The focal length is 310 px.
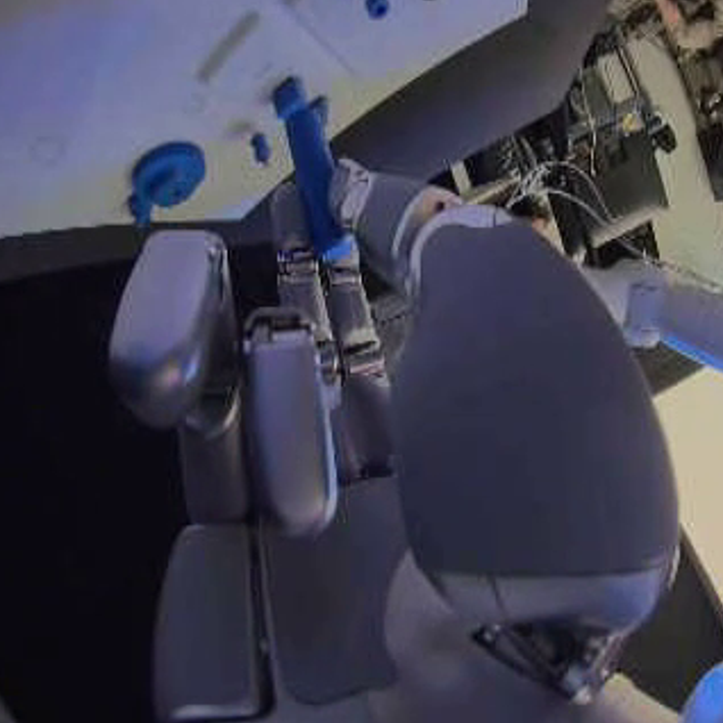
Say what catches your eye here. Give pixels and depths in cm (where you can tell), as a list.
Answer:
- slim blue rod (308,169)
- gear (167,173): 19.8 cm

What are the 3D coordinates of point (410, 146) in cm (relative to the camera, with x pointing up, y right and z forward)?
(26.4, 6.9, 41.6)

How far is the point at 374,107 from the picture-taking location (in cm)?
27.3

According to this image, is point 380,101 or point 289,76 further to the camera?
point 380,101

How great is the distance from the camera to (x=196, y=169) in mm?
214

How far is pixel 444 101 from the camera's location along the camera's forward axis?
1.017 feet

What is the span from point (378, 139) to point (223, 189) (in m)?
0.200

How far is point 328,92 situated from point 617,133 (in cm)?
159.0

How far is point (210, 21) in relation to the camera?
112mm

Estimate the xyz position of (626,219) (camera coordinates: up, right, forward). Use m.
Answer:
(0.498, 1.241, 1.010)

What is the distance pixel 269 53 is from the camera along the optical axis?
151mm

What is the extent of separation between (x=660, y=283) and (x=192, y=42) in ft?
1.930

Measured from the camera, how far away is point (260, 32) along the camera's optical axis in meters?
0.133

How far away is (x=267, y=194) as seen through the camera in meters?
0.358

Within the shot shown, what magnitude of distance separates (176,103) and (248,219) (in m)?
0.270

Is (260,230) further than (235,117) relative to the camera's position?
Yes

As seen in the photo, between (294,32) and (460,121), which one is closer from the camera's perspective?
(294,32)

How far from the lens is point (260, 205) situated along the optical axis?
392 mm
